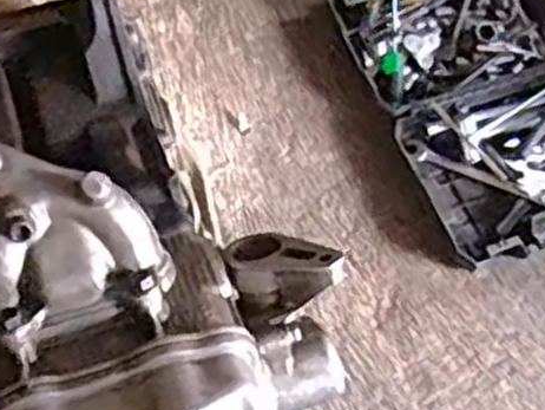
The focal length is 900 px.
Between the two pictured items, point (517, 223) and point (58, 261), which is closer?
point (58, 261)

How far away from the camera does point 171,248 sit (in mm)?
542

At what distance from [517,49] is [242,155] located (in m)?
0.556

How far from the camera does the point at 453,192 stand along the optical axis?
5.129 ft

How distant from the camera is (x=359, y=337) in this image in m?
1.468

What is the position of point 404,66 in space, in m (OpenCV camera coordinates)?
(0.245, -0.256, 1.672)

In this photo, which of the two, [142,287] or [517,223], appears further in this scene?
[517,223]

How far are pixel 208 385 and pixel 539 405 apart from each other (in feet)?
3.542

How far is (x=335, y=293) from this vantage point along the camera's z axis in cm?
149.6

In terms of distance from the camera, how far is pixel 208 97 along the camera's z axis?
168.2cm

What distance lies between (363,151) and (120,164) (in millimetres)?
1056

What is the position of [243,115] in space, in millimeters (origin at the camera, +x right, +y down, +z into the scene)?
(-52, -164, 1660)

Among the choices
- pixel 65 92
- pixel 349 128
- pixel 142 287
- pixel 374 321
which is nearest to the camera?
pixel 142 287

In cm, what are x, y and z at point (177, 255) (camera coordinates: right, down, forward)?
(-5.6, 3.0, 53.8)

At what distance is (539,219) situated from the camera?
152.0 centimetres

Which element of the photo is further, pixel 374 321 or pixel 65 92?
pixel 374 321

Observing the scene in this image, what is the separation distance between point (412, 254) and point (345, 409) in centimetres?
29.2

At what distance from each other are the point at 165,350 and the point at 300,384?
0.305ft

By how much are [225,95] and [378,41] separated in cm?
30.1

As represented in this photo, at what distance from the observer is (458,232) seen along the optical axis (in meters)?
1.533

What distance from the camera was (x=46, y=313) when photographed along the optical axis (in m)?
0.488

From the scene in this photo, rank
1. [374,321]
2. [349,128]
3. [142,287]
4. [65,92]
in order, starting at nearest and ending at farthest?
[142,287], [65,92], [374,321], [349,128]

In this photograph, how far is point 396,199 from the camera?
5.153 feet
